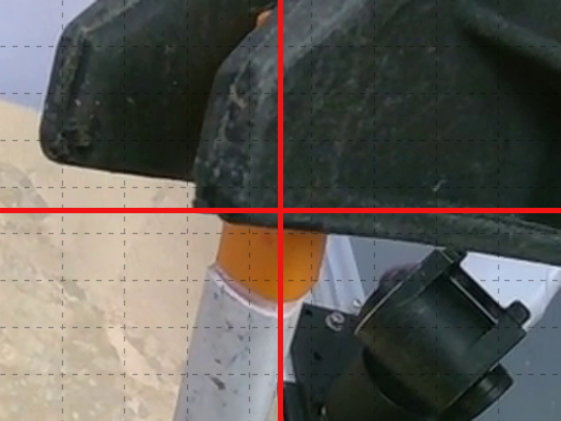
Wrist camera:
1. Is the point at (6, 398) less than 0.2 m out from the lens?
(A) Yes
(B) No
B
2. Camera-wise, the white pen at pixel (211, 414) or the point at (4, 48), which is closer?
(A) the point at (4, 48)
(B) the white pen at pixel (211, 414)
B
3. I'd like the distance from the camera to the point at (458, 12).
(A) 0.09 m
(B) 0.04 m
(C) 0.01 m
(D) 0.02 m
A
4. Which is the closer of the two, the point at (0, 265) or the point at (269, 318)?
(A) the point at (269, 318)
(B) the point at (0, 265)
A
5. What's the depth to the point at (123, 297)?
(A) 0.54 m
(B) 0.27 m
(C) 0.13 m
A
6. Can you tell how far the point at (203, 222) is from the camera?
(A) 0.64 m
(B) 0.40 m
A
